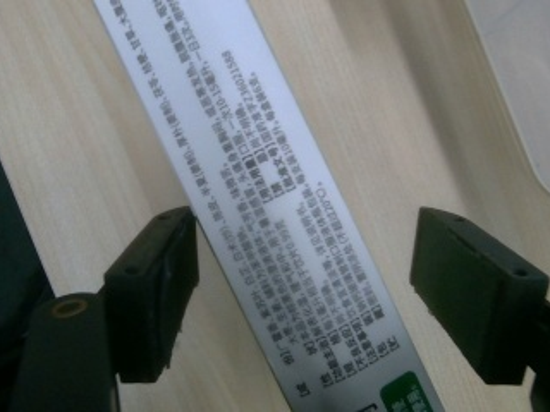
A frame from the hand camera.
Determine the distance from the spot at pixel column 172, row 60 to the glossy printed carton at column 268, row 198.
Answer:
~3.2 cm
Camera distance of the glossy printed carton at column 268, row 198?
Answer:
Its depth is about 7.1 cm.
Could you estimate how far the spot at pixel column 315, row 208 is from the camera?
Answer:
About 7.2 cm from the camera.
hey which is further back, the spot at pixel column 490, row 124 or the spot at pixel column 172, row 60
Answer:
The spot at pixel column 490, row 124 is further.
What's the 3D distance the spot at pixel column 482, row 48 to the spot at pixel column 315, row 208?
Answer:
approx 15.0 cm
